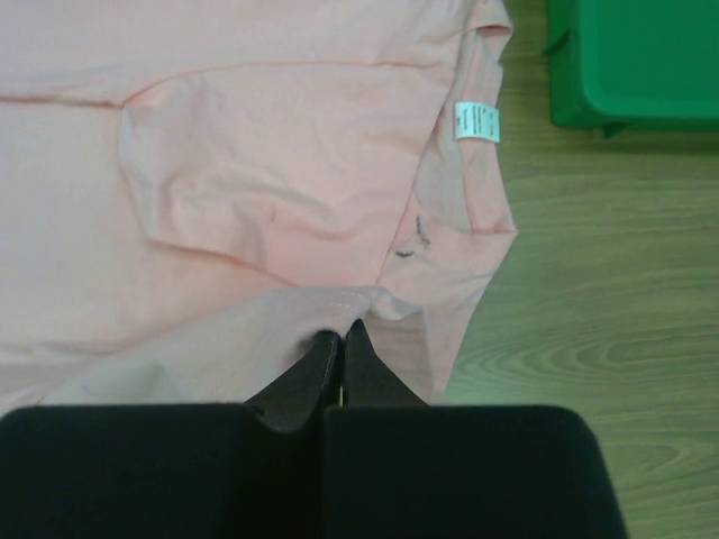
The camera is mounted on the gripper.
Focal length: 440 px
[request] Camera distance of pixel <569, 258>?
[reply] 31.8 cm
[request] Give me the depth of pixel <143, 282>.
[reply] 28.4 cm
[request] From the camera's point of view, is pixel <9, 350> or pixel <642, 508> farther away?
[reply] pixel <642, 508>
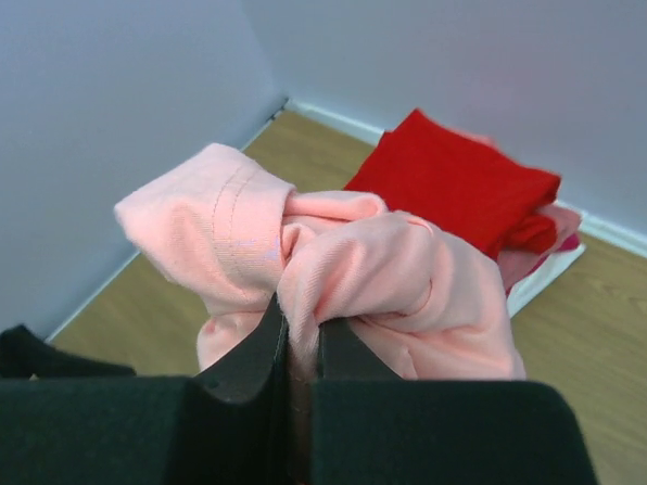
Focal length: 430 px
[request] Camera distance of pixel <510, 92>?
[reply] 50.3 cm
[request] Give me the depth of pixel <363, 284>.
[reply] 11.3 cm
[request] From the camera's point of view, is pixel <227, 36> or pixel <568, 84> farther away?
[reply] pixel <227, 36>
